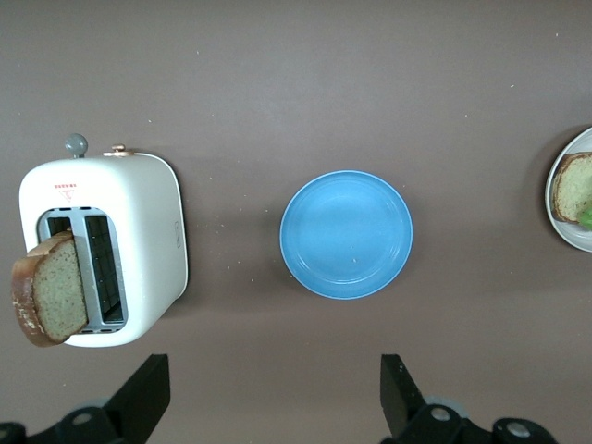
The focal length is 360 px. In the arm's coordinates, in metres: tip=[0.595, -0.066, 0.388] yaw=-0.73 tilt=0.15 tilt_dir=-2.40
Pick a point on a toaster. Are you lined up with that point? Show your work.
Toaster: pixel (117, 198)
Going straight down, the gripper lands at: (295, 207)
Gap right in the picture ~ -0.190 m
Gap up in the picture ~ 0.040 m
Picture right, in the arm's axes = (cos(yaw), sin(yaw)) = (cos(-0.73), sin(-0.73)) = (0.745, -0.667)
Picture up, in the arm's axes = (-sin(yaw), cos(yaw)) = (0.667, 0.745)
Move = gap right * picture right + gap up * picture up = -0.190 * (0.745, -0.667) + 0.040 * (0.667, 0.745) = (-0.115, 0.157) m
Target = tip + move = (0.595, -0.066) + (-0.115, 0.157) = (0.480, 0.091) m
Length of the move = sqrt((-0.115)**2 + 0.157**2) = 0.195 m
Lined up (within 0.02 m)? 0.195 >= 0.02, so no
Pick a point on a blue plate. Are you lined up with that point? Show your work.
Blue plate: pixel (346, 231)
Going straight down, the gripper lands at: (295, 207)
Gap right in the picture ~ 0.077 m
Gap up in the picture ~ -0.041 m
Picture right, in the arm's axes = (cos(yaw), sin(yaw)) = (cos(-0.73), sin(-0.73)) = (0.745, -0.667)
Picture up, in the arm's axes = (-sin(yaw), cos(yaw)) = (0.667, 0.745)
Move = gap right * picture right + gap up * picture up = 0.077 * (0.745, -0.667) + (-0.041) * (0.667, 0.745) = (0.030, -0.082) m
Target = tip + move = (0.595, -0.066) + (0.030, -0.082) = (0.625, -0.148) m
Length of the move = sqrt(0.030**2 + (-0.082)**2) = 0.087 m
Lined up (within 0.02 m)? 0.087 >= 0.02, so no
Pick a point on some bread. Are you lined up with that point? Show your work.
Bread: pixel (48, 293)
Going straight down, the gripper lands at: (295, 207)
Gap right in the picture ~ -0.246 m
Gap up in the picture ~ -0.048 m
Picture right, in the arm's axes = (cos(yaw), sin(yaw)) = (cos(-0.73), sin(-0.73)) = (0.745, -0.667)
Picture up, in the arm's axes = (-sin(yaw), cos(yaw)) = (0.667, 0.745)
Move = gap right * picture right + gap up * picture up = -0.246 * (0.745, -0.667) + (-0.048) * (0.667, 0.745) = (-0.215, 0.128) m
Target = tip + move = (0.595, -0.066) + (-0.215, 0.128) = (0.380, 0.062) m
Length of the move = sqrt((-0.215)**2 + 0.128**2) = 0.250 m
Lined up (within 0.02 m)? 0.250 >= 0.02, so no
